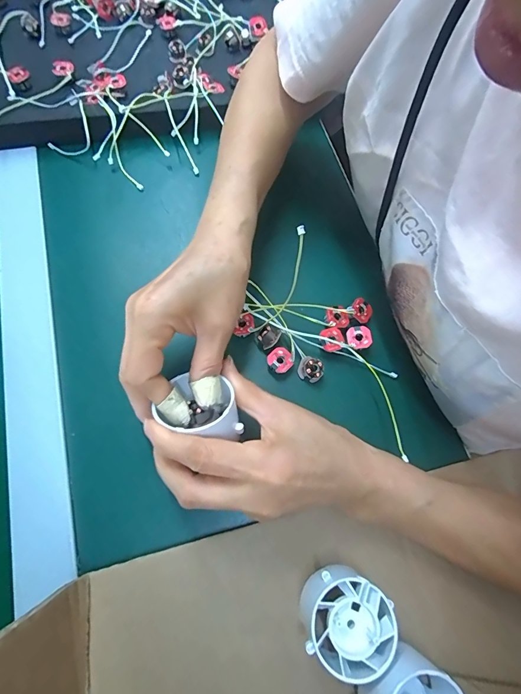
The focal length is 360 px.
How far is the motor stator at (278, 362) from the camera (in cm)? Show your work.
Edges: (270, 370), (289, 351)
True size ≈ 2.2 cm
Apparent size = √((289 - 270)² + (370 - 351)²) = 27 px
Distance = focal length · true size / apparent size = 360 · 2.2 / 27 = 29.3 cm
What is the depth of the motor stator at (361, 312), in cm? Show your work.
Edges: (352, 303), (370, 319)
True size ≈ 2.0 cm
Apparent size = √((370 - 352)² + (319 - 303)²) = 24 px
Distance = focal length · true size / apparent size = 360 · 2.0 / 24 = 30.0 cm
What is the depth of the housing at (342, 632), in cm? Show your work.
Edges: (347, 566), (347, 684)
True size ≈ 7.1 cm
Apparent size = 684 - 566 = 118 px
Distance = focal length · true size / apparent size = 360 · 7.1 / 118 = 21.7 cm
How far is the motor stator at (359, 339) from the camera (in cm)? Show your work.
Edges: (345, 337), (372, 337)
True size ≈ 2.2 cm
Apparent size = 372 - 345 = 27 px
Distance = focal length · true size / apparent size = 360 · 2.2 / 27 = 29.3 cm
